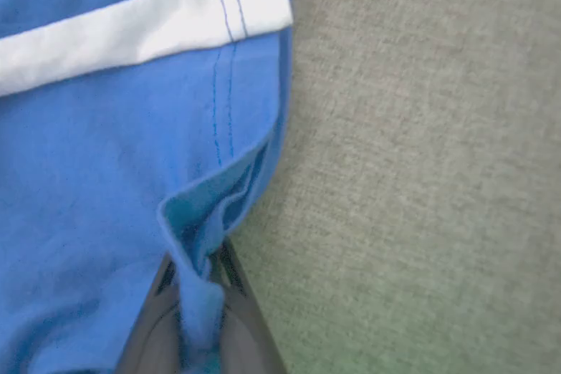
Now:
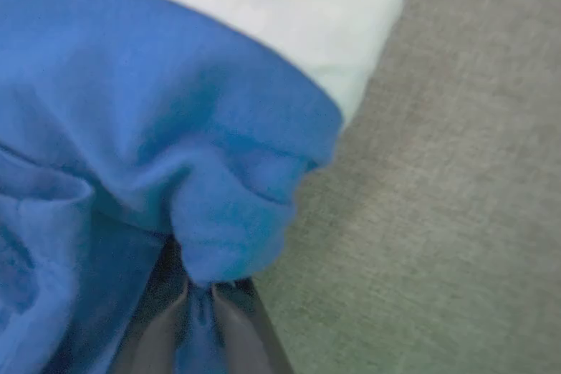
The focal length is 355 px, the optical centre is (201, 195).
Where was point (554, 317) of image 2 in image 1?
out of view
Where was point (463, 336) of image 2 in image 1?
out of view
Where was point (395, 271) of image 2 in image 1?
out of view
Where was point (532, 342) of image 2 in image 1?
out of view
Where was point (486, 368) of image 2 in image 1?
out of view
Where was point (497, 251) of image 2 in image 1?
out of view
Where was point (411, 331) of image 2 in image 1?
out of view
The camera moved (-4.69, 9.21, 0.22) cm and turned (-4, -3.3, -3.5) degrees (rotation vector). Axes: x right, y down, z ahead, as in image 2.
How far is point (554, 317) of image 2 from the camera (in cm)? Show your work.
In image 1: out of view, so can't triangulate
Estimated depth ~ 8.8 cm
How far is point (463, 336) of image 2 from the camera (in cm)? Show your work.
In image 1: out of view, so can't triangulate
Estimated depth ~ 9.4 cm
